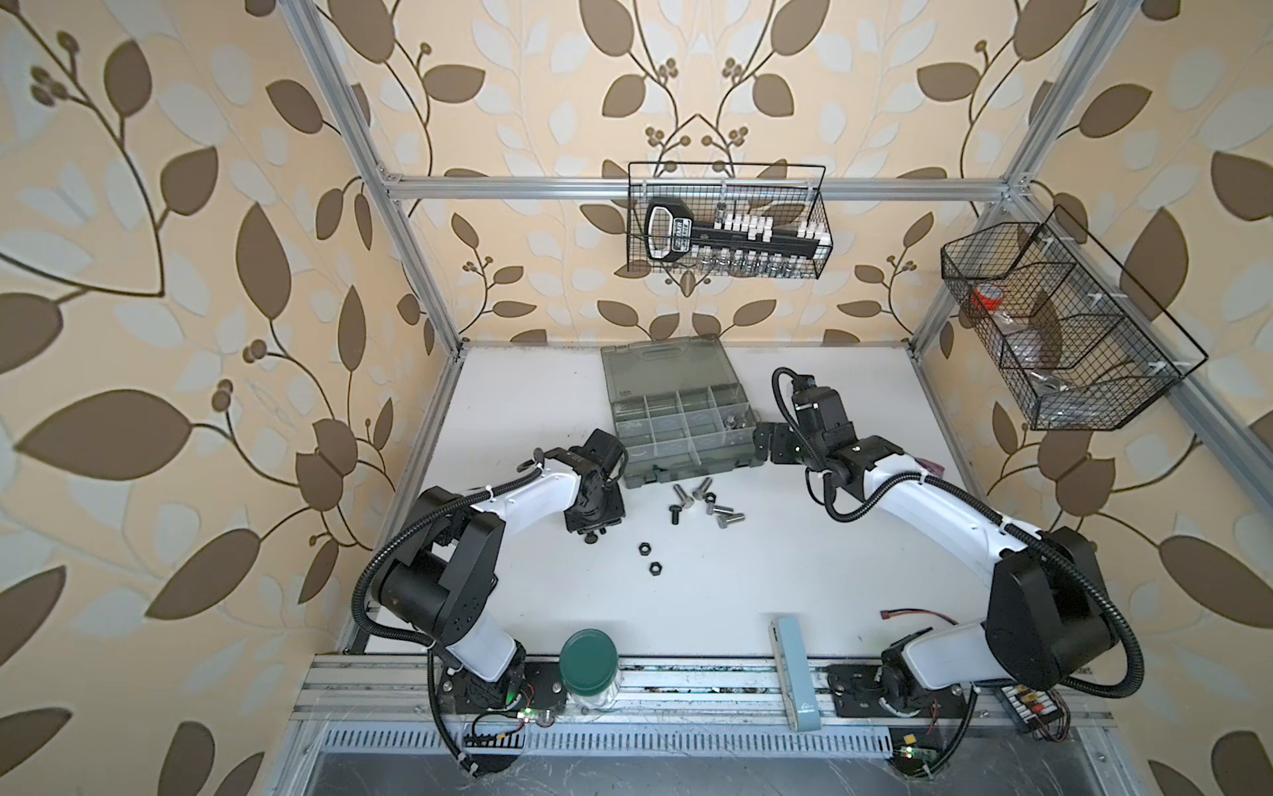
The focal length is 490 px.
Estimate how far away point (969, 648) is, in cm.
53.7
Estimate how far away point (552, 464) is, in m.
0.663
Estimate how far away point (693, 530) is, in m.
0.934
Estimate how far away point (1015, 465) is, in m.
0.947
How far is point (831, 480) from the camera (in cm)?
62.7
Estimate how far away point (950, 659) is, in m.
0.574
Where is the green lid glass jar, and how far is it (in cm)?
(587, 650), 69.7 cm
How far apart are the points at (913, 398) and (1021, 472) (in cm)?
26.1
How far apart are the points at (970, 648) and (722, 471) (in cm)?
52.2
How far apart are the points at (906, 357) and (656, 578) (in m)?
0.817
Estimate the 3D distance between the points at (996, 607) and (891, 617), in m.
0.419
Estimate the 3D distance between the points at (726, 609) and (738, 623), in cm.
2.9
